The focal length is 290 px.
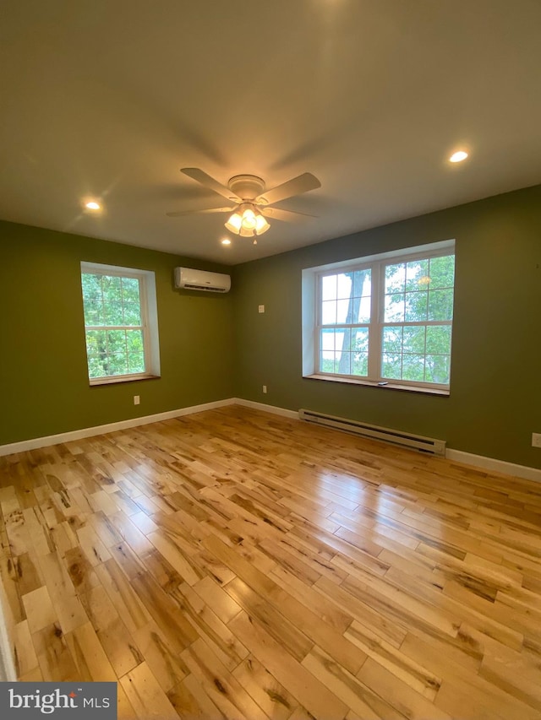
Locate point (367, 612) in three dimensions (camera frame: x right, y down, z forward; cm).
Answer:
(44, 114, 130)

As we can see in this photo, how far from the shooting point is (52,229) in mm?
3158

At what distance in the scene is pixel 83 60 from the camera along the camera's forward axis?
4.00 feet

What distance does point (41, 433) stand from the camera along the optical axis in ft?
10.6

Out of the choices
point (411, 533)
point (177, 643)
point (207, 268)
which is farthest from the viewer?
point (207, 268)

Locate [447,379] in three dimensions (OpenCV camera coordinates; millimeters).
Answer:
(1846, 203, 3004)

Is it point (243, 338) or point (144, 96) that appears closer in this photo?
point (144, 96)

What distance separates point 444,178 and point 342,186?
75 centimetres

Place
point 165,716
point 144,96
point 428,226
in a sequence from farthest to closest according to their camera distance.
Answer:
point 428,226 > point 144,96 > point 165,716

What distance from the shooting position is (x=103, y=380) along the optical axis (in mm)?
3787

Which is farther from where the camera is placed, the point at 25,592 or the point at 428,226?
the point at 428,226

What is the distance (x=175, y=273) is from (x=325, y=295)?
2.18m

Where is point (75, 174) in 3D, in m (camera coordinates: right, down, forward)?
(-1.39, -1.33, 2.06)

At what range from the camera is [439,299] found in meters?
3.00

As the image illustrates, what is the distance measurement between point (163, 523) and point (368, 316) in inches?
119

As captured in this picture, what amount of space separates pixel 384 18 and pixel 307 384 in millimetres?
3365

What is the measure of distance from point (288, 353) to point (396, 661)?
3.37 metres

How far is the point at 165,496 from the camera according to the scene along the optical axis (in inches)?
87.6

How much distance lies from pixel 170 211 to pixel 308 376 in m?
2.58

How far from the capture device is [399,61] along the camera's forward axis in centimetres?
124

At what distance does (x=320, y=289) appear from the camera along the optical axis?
4074mm

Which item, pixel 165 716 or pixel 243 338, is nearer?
pixel 165 716

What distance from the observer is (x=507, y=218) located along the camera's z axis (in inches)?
95.5
